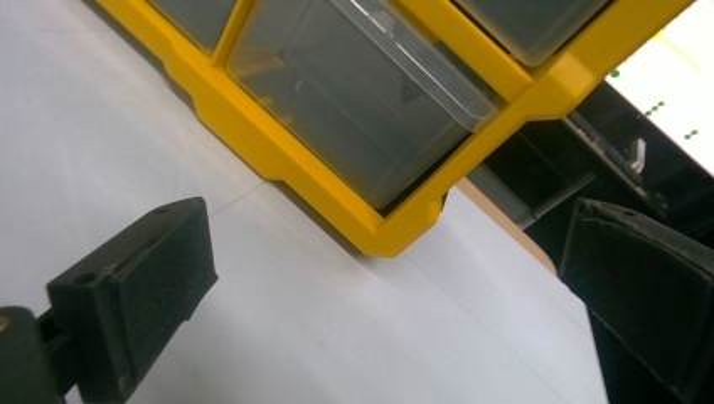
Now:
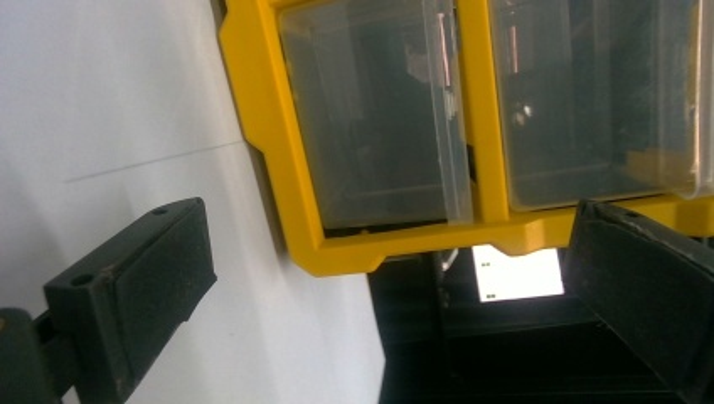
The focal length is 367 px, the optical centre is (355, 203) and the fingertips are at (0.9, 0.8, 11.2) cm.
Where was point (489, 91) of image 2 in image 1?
out of view
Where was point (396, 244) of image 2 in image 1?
[438, 182]
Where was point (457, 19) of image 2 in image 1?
out of view
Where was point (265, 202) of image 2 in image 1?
[315, 220]
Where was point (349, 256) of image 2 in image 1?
[406, 220]
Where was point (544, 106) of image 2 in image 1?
out of view
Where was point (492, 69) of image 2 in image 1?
out of view
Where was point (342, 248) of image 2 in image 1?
[395, 216]
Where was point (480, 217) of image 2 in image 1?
[501, 99]
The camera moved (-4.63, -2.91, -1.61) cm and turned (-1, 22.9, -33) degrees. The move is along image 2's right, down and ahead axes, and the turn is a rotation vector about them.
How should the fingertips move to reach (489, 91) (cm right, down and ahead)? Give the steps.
Match in image 1: out of view, so can't triangulate
Depth by eye ≈ 15.8 cm
Right of the camera = (x − centre x) × depth / focal length = (489 − 355) × 15.8 / 367 = 5.8 cm
Down from the camera = (y − centre y) × depth / focal length = (91 − 203) × 15.8 / 367 = -4.8 cm
Offset = (right, down, depth) − fingertips = (5.8, -4.8, 15.8) − (0.9, 0.8, 11.2) = (4.9, -5.6, 4.6) cm
Between the fingers? no
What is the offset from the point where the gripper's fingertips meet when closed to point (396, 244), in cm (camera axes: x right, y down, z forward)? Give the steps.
Match in image 1: (438, 182)
Lens distortion: small
Corrected for the turn = (438, 182) rotated by (1, -22.9, 33) degrees = (297, 183)
Parallax in x = 297 − 396 = -99 px
Pixels from centre = 297 − 355 = -58 px
Depth = (focal length × move right − pixels from centre × move ahead) / parallax = (367 × (-4.63) − (-58) × (-1.61)) / (-99) = (-1699.21 − 93.38) / (-99) = -1792.59 / (-99) = 18.1 cm
Right of the camera = (x − centre x) × depth / focal length = (396 − 355) × 18.1 / 367 = 2.0 cm
Down from the camera = (y − centre y) × depth / focal length = (244 − 203) × 18.1 / 367 = 2.0 cm
Offset = (right, down, depth) − fingertips = (2.0, 2.0, 18.1) − (0.9, 0.8, 11.2) = (1.1, 1.2, 6.9) cm
Between the fingers? no
